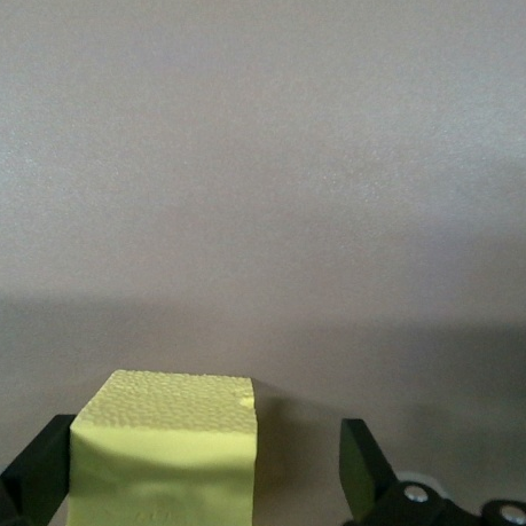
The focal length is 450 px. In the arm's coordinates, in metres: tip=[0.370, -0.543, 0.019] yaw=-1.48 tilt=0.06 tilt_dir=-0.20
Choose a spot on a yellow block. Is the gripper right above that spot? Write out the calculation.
Yellow block: at (169, 457)
Where the gripper would land: (210, 440)
Error right in the picture ≈ -0.010 m
Error up in the picture ≈ 0.008 m, after correcting for the viewing angle (in raw pixels, the point is below the landing spot)
Picture right, in the arm's axes = (cos(yaw), sin(yaw)) = (cos(-1.48), sin(-1.48)) = (0.091, -0.996)
Picture up, in the arm's axes = (-sin(yaw), cos(yaw)) = (0.996, 0.091)
Move = error right * picture right + error up * picture up = -0.010 * (0.091, -0.996) + 0.008 * (0.996, 0.091) = (0.007, 0.011) m
Goal = tip + move = (0.370, -0.543) + (0.007, 0.011) = (0.377, -0.532) m
Length of the move = sqrt(0.007^2 + 0.011^2) = 0.013 m
Lined up (within 0.02 m)? 0.013 < 0.02, so yes
